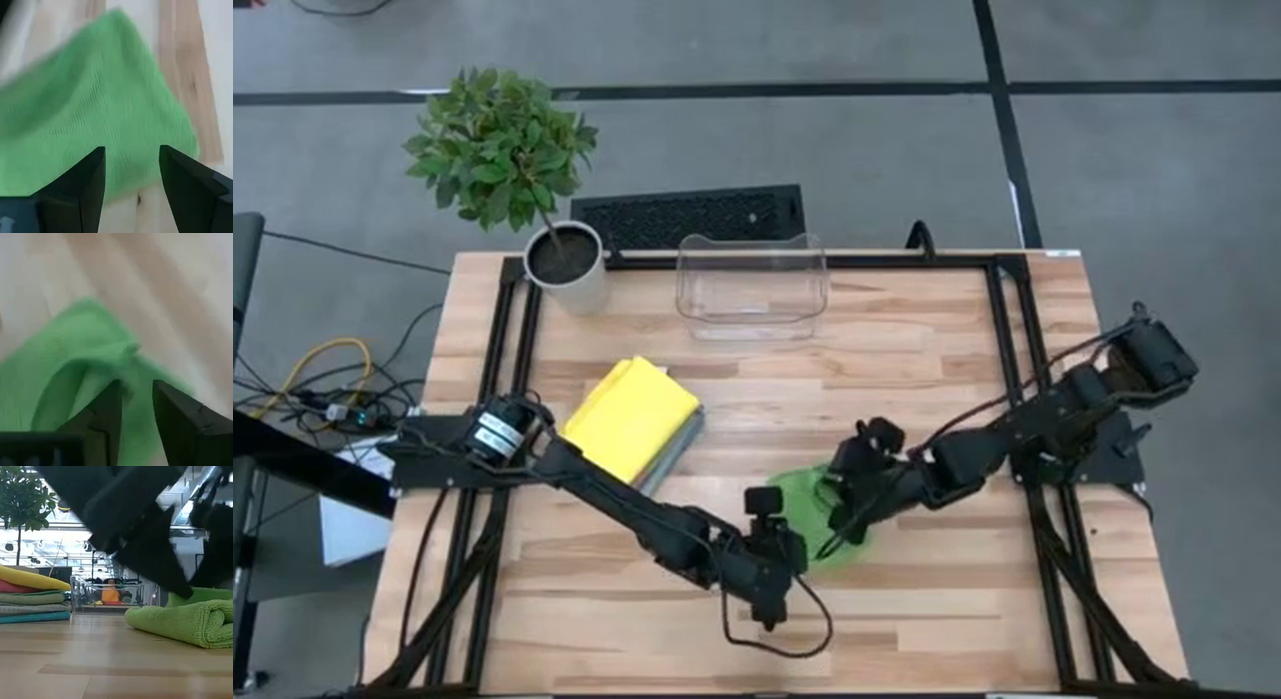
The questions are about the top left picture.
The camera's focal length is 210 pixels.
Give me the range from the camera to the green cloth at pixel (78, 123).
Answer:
Somewhere near 6.7 inches.
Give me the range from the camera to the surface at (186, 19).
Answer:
Somewhere near 7.9 inches.
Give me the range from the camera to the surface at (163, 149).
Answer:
Somewhere near 4.0 inches.
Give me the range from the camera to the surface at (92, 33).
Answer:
Somewhere near 8.1 inches.
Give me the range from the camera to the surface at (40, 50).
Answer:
Somewhere near 8.8 inches.
